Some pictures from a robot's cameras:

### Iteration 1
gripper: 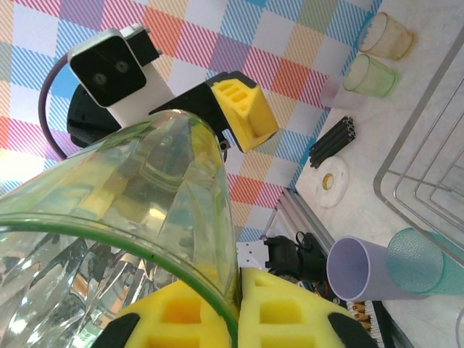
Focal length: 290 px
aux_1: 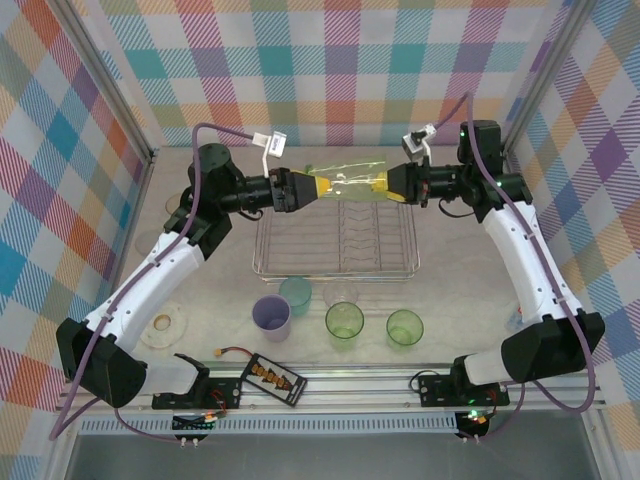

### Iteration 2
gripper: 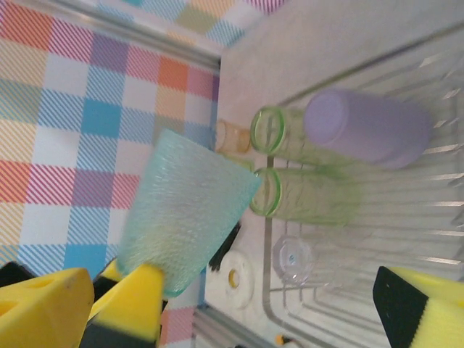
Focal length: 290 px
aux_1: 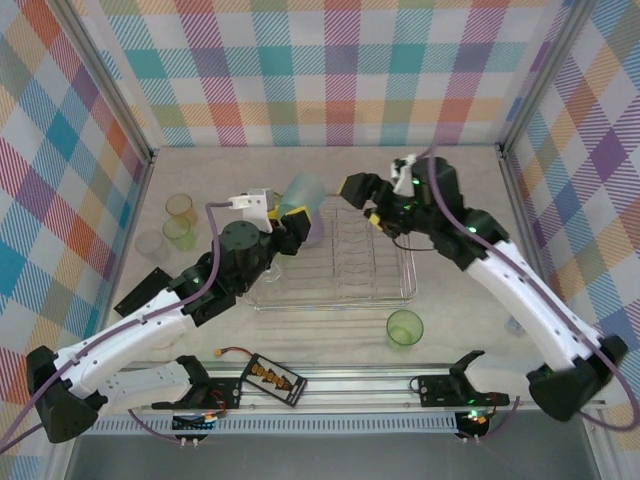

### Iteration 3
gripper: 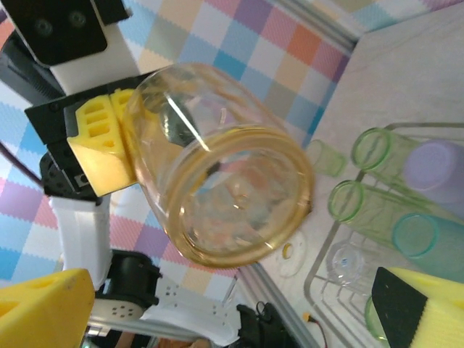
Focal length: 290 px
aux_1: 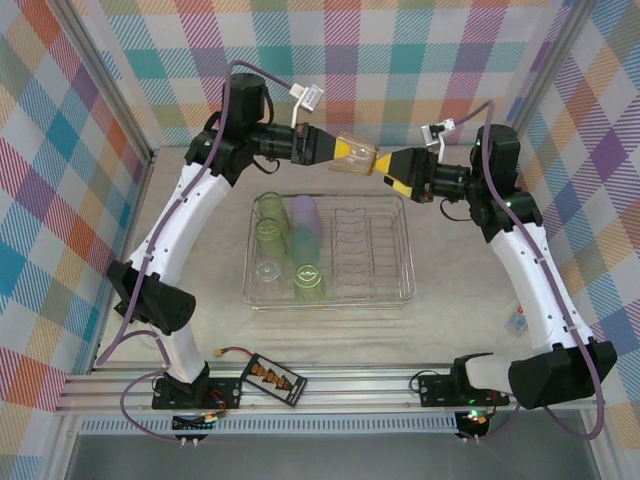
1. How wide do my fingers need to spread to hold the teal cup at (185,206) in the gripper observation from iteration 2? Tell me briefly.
I'd estimate 65mm.
